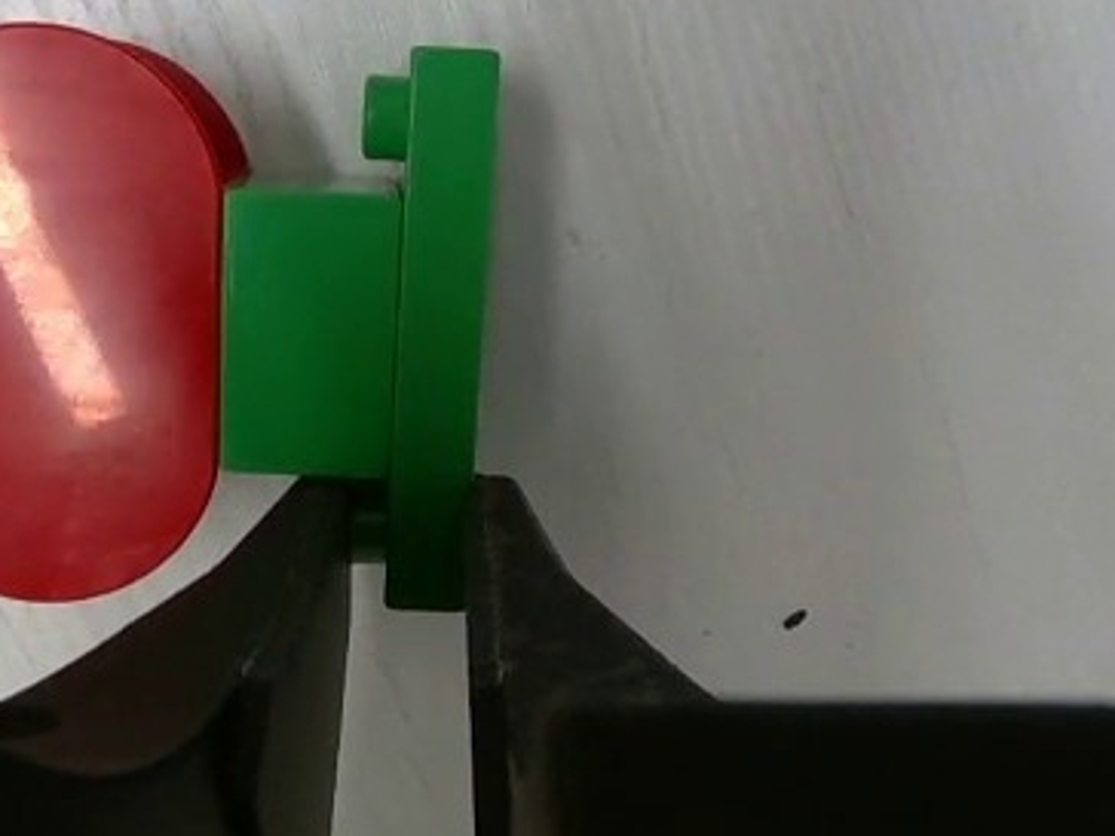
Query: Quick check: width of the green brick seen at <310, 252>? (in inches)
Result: The estimated width of the green brick seen at <310, 252> is 0.7 inches.
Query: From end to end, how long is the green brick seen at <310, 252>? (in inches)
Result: The actual length of the green brick seen at <310, 252> is close to 1.2 inches.
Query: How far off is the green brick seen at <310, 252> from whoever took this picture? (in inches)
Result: The green brick seen at <310, 252> has a depth from the camera of 5.1 inches.
